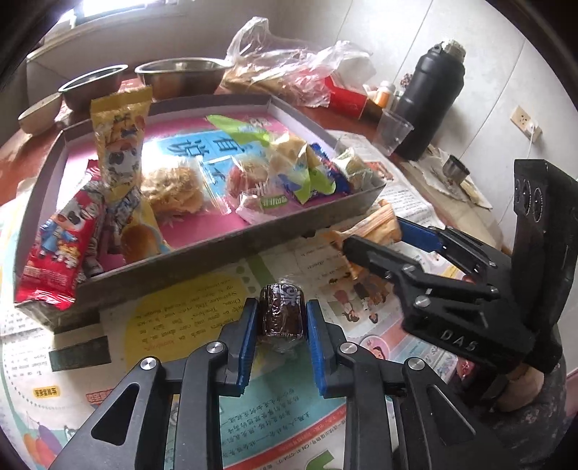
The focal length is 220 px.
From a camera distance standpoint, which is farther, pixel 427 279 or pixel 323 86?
pixel 323 86

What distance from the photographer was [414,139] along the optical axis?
346 mm

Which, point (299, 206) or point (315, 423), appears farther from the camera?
point (299, 206)

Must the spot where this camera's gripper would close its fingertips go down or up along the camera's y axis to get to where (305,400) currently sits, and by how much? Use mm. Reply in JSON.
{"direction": "down", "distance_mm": 53}

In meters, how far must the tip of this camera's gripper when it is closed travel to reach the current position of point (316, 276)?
0.04

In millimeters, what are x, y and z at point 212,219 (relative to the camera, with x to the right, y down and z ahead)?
(-50, -20, 149)

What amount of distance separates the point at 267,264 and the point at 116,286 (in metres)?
0.10

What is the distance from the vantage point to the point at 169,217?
13.6 cm

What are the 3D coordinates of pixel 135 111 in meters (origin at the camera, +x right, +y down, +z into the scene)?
(-0.082, -0.075, 0.085)

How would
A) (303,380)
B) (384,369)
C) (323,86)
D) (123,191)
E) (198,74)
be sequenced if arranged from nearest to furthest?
(384,369) → (123,191) → (303,380) → (198,74) → (323,86)

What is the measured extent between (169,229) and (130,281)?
0.05 m

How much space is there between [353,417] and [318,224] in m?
0.14

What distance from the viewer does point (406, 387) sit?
56 mm

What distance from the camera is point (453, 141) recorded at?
56.0cm

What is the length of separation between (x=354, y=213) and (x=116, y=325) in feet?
0.68

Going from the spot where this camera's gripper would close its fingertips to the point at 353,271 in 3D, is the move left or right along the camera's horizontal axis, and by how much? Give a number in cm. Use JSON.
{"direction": "right", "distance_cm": 4.9}

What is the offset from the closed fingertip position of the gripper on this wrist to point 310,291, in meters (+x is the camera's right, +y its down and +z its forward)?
(0.018, -0.005, 0.021)

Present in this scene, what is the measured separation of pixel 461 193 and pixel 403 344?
0.45 m

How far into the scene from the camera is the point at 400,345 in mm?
143

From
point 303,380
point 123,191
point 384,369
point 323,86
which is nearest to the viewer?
point 384,369

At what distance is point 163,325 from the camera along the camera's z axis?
0.11 m

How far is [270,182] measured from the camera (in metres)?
0.14

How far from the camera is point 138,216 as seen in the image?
98 mm

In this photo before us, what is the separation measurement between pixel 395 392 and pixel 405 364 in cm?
1.1

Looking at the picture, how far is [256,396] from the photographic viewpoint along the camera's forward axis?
0.10 m

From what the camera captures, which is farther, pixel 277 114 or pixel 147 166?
pixel 277 114

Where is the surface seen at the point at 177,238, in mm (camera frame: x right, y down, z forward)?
(-70, -6, 134)
